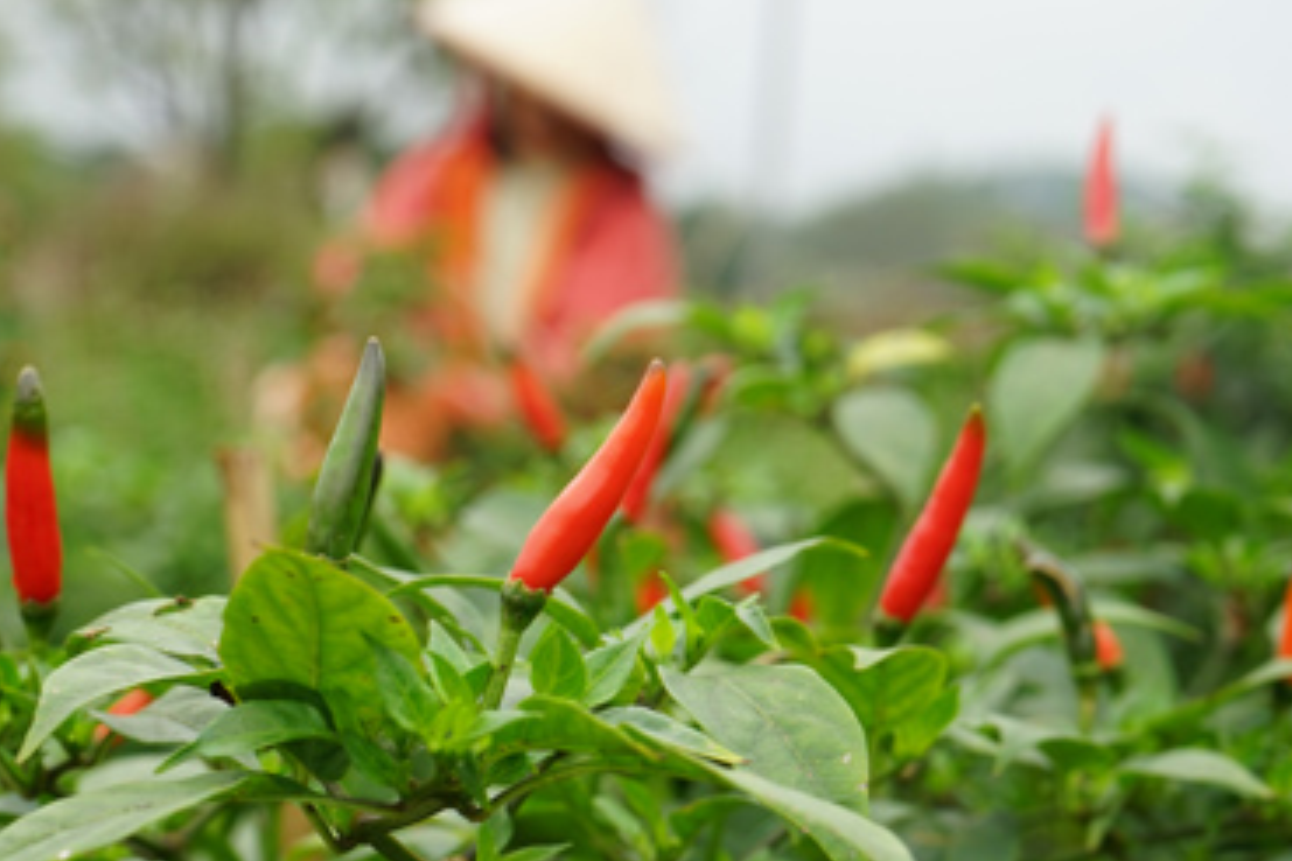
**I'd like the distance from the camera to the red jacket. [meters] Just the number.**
3.60

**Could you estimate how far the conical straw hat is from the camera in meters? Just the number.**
3.56

